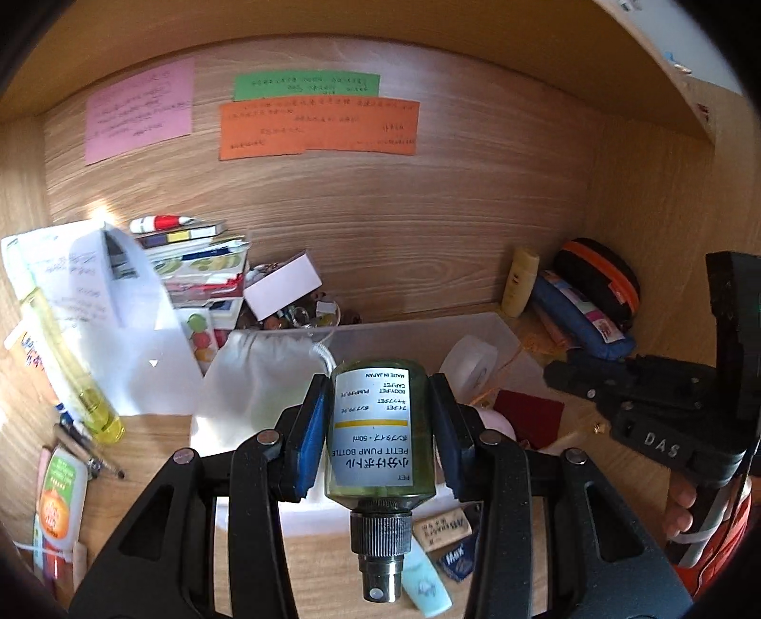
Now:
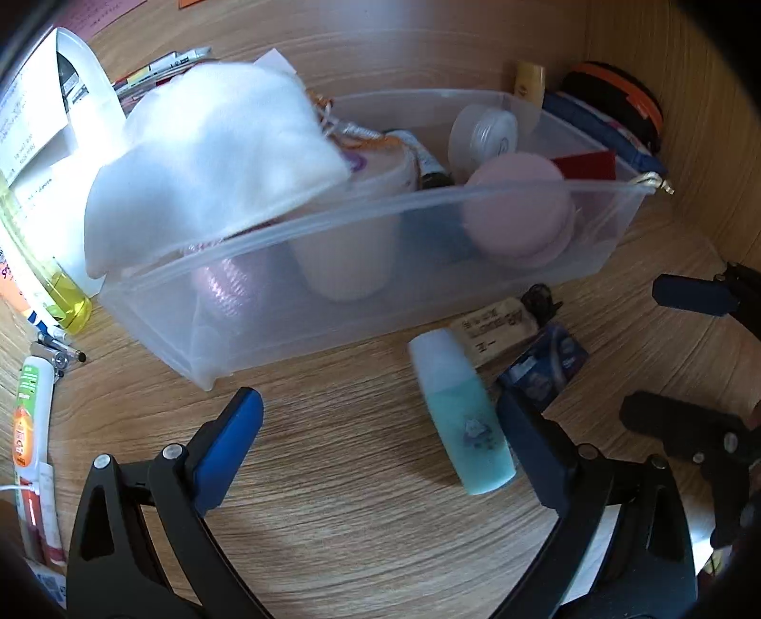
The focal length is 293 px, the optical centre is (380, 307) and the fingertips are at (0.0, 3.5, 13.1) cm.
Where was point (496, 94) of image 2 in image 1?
[487, 317]
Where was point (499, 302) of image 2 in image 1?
[448, 512]
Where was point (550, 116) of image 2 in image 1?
[526, 347]
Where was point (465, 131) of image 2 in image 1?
[453, 368]
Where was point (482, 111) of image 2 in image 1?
[471, 343]
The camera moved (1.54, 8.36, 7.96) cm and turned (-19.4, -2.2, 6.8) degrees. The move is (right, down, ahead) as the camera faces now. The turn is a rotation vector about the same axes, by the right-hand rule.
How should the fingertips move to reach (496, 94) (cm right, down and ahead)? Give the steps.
Same point in image 1: (487, 317)
Lens distortion: too large to triangulate
Depth ~ 18.3 cm
Right of the camera ~ 9.8 cm
Down from the camera ~ -17.9 cm
From the fingertips = (right, down, depth) - fingertips = (9.8, -17.9, 18.3) - (0.0, 3.5, 13.1) = (9.8, -21.4, 5.2) cm
Would closing now pinch that exact spot? no
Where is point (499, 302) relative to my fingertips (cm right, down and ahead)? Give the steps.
Same point in image 1: (448, 512)
Lens distortion: too large to triangulate
Depth ~ 13.6 cm
Right of the camera ~ 5.9 cm
Down from the camera ~ -0.3 cm
From the fingertips = (right, down, depth) - fingertips = (5.9, -0.3, 13.6) - (0.0, 3.5, 13.1) = (5.9, -3.8, 0.5) cm
Would closing now pinch that exact spot? no
